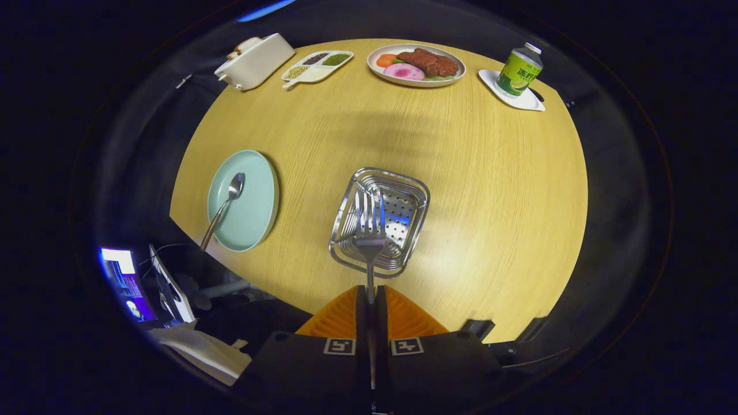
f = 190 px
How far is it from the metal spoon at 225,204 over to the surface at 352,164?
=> The distance is about 0.279 m.
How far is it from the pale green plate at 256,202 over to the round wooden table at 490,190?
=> The distance is about 0.377 m.
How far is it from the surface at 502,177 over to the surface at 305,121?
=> The distance is about 0.346 m.
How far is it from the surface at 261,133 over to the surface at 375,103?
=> The distance is about 0.238 m.
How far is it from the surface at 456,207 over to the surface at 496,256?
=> The distance is about 0.103 m.
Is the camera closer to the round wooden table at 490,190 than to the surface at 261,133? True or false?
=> True
